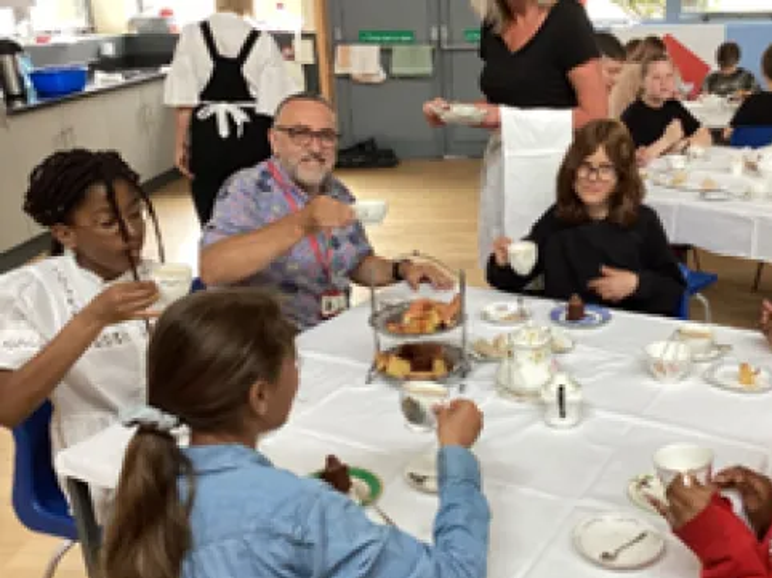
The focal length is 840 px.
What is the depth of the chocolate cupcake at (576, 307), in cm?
222.7
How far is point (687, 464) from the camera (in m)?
1.42
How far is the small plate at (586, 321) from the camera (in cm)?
224.8
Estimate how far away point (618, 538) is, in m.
1.30
